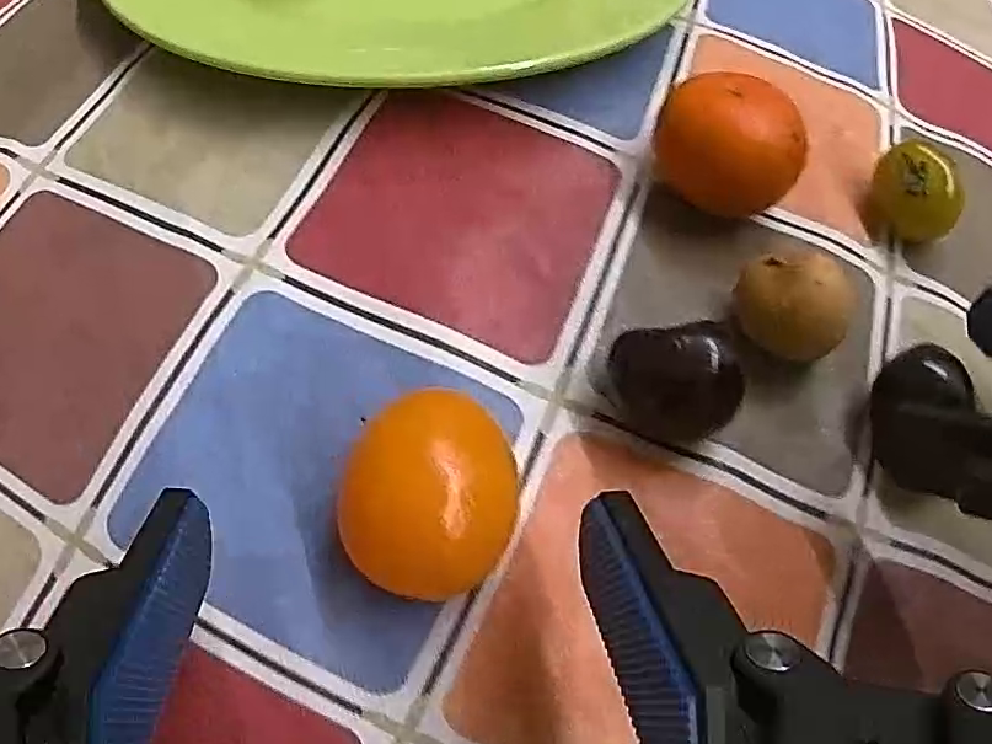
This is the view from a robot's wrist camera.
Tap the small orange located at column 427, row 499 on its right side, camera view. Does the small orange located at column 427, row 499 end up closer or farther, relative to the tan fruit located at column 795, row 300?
Farther
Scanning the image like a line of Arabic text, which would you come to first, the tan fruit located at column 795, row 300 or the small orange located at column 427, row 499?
The tan fruit
